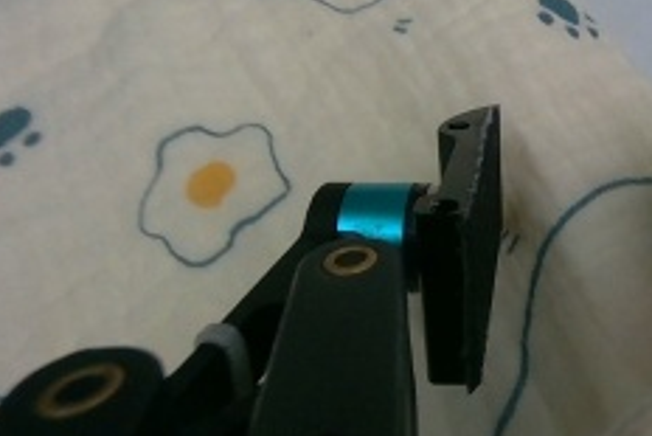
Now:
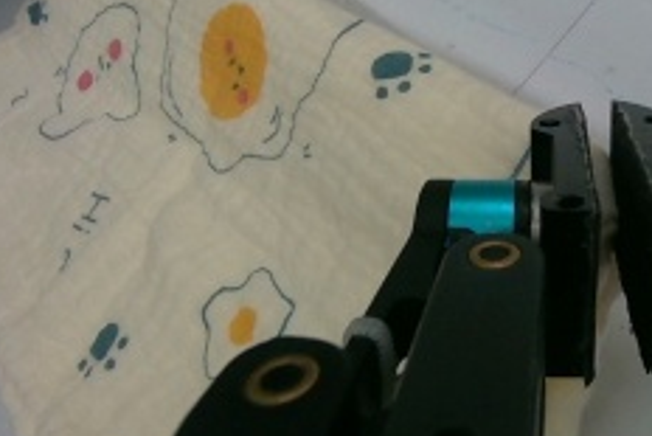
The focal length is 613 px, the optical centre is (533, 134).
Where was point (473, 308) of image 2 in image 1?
on the gripper
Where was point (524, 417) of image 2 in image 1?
on the gripper
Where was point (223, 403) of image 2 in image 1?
on the gripper
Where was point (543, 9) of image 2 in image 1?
out of view
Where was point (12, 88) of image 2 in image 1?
out of view
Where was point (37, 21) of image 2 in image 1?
out of view
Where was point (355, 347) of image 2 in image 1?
on the gripper
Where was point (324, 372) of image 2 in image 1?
on the gripper
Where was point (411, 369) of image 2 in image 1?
on the gripper
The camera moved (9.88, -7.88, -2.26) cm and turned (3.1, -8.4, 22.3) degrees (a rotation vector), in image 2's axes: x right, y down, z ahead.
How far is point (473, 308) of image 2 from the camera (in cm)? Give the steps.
Same point in image 1: it moves with the camera, so can't triangulate
Estimated depth ≈ 6.1 cm
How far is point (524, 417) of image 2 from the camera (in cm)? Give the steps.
Same point in image 1: it moves with the camera, so can't triangulate
Estimated depth ≈ 4.9 cm
